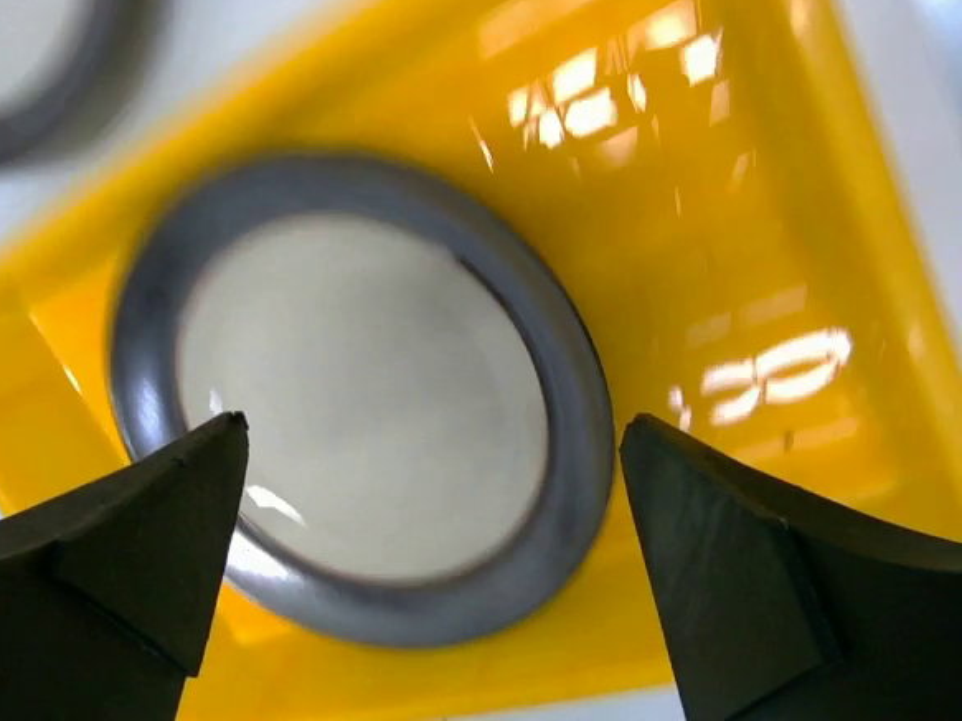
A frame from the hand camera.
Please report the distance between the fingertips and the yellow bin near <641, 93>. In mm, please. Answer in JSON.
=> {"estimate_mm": 142}
